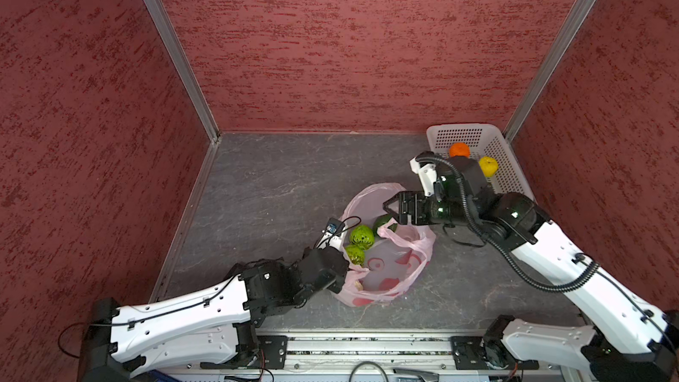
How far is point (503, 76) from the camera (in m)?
1.080
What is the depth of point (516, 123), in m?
1.212
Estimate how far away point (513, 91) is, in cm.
112.5
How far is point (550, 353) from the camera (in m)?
0.549
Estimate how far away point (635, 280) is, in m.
0.726
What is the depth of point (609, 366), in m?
0.435
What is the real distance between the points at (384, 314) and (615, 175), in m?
0.691
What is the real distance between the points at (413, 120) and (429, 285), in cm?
62.5
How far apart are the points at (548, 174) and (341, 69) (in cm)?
78.5
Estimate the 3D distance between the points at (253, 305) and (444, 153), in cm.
90.3
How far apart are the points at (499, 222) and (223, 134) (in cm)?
109.6
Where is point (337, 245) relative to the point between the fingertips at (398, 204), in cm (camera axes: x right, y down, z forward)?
-13.8, 7.7, -5.5
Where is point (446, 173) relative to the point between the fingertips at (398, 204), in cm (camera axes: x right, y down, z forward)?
4.8, -7.7, -18.9
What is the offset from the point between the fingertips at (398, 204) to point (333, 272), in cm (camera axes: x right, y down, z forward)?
-14.0, 9.1, -17.6
